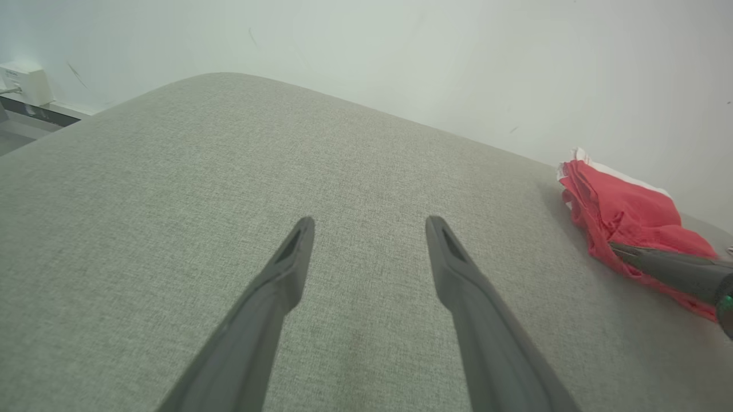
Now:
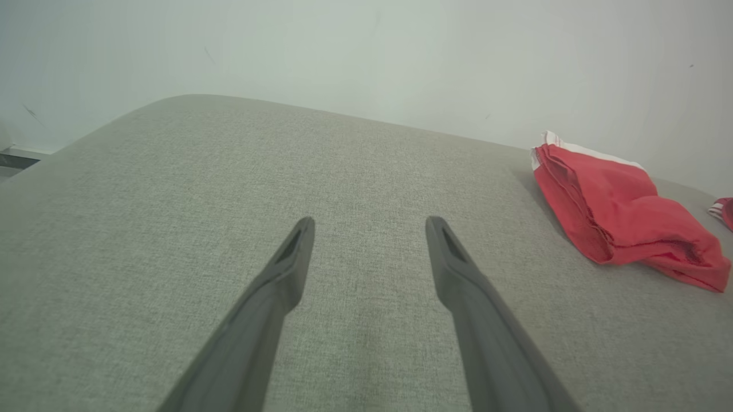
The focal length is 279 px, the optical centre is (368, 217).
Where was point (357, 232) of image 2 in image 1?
[385, 221]
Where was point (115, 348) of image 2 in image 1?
[155, 295]
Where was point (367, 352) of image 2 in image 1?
[387, 332]
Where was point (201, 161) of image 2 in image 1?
[242, 136]
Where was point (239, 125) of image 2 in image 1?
[278, 106]
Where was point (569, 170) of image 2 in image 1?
[592, 191]
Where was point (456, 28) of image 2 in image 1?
[497, 38]
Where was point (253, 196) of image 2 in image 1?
[289, 175]
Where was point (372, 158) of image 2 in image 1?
[403, 154]
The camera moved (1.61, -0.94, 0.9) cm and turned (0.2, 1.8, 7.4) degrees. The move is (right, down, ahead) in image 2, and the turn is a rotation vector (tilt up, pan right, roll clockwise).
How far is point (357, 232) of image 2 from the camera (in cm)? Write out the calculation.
Match in image 1: (385, 221)
Lens distortion: small
Without the rotation = (385, 221) rotated by (-0.2, -1.8, -7.4) degrees = (377, 220)
Parallax in x = 377 - 357 = 20 px
Pixels from centre = 377 - 368 = 9 px
Depth = (focal length * move right - pixels from centre * move ahead) / parallax = (279 * 1.61 - 9 * 0.9) / 20 = (449.19 - 8.1) / 20 = 441.09 / 20 = 22.1 cm
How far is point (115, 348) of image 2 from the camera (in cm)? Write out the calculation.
Match in image 1: (155, 295)
Lens distortion: too large to triangulate
Depth by eye ≈ 14.2 cm
